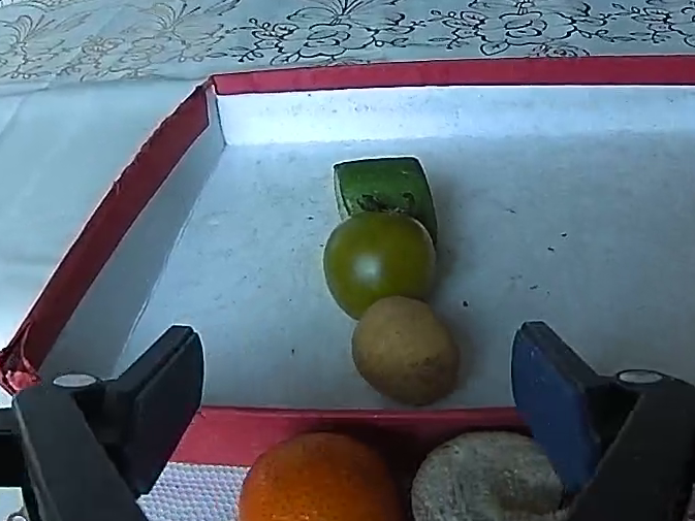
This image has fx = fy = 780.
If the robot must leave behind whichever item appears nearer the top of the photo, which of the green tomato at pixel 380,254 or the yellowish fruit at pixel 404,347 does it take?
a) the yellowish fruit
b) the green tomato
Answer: a)
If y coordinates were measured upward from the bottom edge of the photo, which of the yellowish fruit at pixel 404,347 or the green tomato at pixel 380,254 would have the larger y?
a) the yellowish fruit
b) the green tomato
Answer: b)
